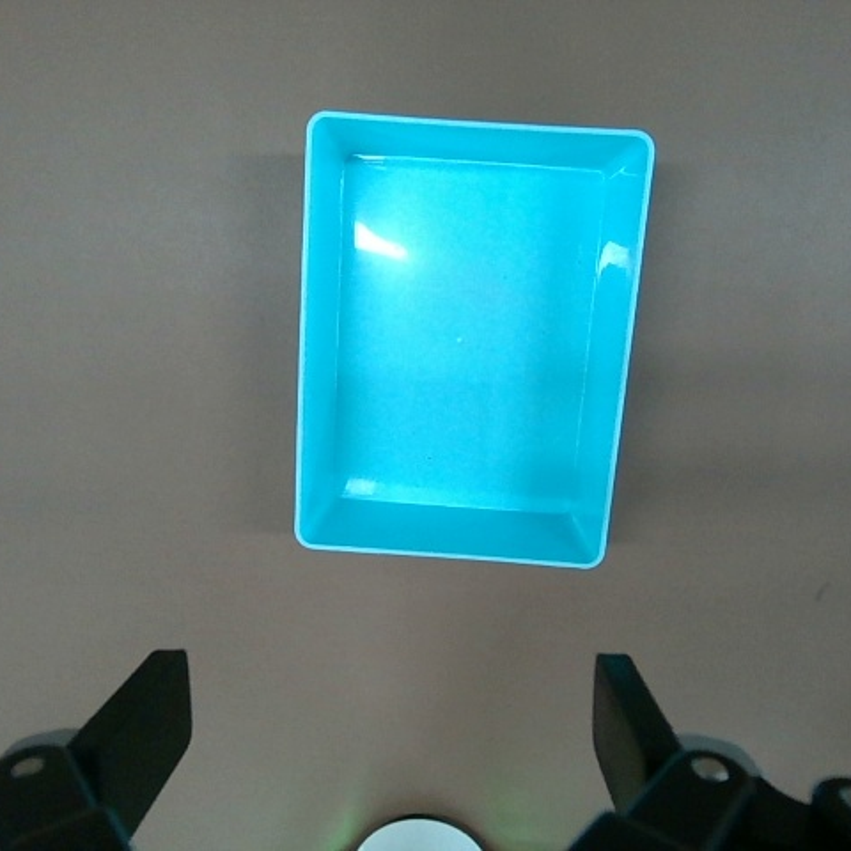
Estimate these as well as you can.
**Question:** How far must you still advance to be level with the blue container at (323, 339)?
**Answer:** approximately 40.8 centimeters

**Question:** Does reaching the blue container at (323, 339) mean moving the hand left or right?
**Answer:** left

